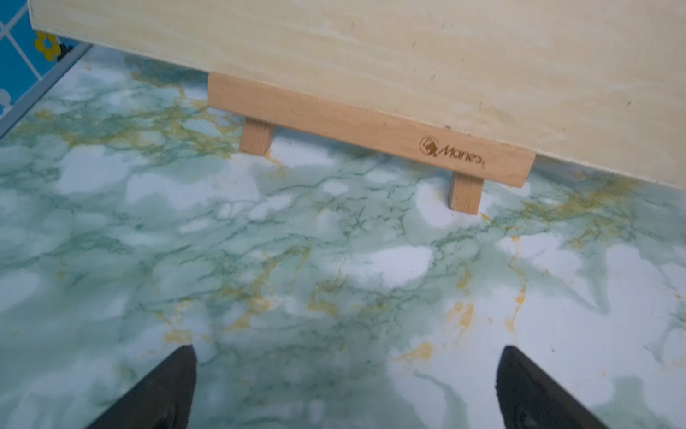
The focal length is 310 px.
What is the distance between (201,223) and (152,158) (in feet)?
0.211

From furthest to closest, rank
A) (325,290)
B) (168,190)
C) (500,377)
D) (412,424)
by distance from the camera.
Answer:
(168,190) → (325,290) → (412,424) → (500,377)

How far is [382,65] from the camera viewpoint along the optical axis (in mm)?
164

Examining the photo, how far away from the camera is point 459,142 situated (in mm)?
174

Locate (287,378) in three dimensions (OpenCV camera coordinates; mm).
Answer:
(-25, 69, 147)

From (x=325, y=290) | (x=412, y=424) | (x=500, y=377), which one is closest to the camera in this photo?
(x=500, y=377)

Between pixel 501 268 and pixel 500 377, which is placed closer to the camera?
pixel 500 377

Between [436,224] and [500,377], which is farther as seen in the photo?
[436,224]

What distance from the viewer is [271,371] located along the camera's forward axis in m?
0.147

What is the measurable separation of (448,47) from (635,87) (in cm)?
9.0

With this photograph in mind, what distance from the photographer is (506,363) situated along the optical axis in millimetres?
94

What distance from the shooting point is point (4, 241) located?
0.544 feet

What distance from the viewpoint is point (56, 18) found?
0.643 feet

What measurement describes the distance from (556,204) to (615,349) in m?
0.090

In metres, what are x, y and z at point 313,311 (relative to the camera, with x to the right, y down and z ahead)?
(-0.015, 0.046, 0.164)

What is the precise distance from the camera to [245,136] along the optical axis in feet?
0.700

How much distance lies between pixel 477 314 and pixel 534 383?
3.71 inches

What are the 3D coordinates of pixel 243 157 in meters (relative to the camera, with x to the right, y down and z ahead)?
(-0.069, -0.038, 0.213)

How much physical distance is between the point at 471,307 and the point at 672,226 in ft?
0.564

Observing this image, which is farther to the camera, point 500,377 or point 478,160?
point 478,160

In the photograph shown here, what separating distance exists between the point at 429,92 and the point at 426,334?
119mm

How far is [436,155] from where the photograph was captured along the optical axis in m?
0.180

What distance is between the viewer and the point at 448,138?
17.4 centimetres
